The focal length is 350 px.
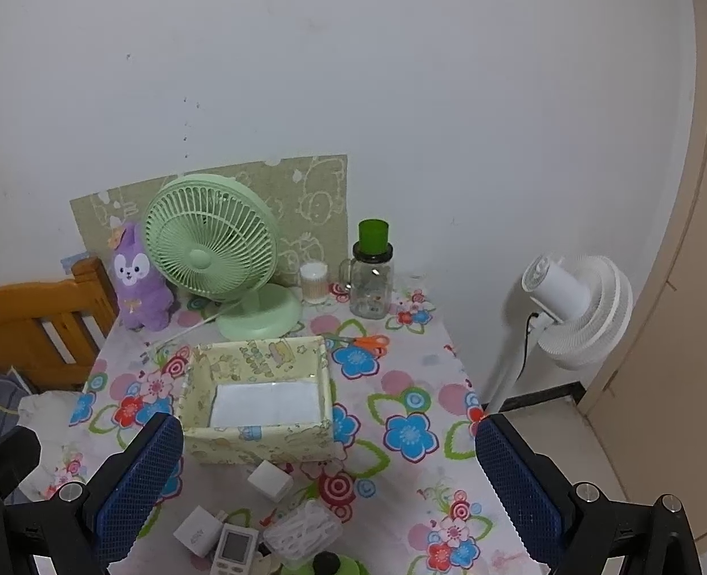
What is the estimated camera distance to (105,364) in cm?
56.5

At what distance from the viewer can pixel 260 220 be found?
46.2cm

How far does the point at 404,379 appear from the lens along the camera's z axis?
0.560m

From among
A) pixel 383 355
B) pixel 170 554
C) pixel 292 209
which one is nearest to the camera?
pixel 170 554

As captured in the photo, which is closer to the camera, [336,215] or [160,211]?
[160,211]

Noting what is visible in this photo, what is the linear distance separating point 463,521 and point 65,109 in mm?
966

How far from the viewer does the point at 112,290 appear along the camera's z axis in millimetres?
690

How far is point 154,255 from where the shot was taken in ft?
1.595

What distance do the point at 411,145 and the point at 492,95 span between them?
21.0 cm

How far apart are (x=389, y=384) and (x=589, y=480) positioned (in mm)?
1168

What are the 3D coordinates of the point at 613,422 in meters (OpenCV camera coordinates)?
(1.084, 0.517, 1.068)

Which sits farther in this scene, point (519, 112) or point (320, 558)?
point (519, 112)

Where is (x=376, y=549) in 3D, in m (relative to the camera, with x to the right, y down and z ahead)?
(0.034, 0.310, 0.335)

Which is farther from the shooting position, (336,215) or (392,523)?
(336,215)

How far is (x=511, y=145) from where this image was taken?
66.8 cm

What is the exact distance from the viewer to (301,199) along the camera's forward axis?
675 mm

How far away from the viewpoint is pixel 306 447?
1.316ft

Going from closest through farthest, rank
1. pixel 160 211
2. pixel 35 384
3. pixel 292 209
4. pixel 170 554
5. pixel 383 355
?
pixel 170 554
pixel 160 211
pixel 383 355
pixel 292 209
pixel 35 384

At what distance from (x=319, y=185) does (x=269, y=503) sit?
1.829 feet

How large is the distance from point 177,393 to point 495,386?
3.453ft

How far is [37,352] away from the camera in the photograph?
711 mm

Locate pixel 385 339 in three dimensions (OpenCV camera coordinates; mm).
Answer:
(59, 95, 635)

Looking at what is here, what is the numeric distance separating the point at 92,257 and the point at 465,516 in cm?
86.5
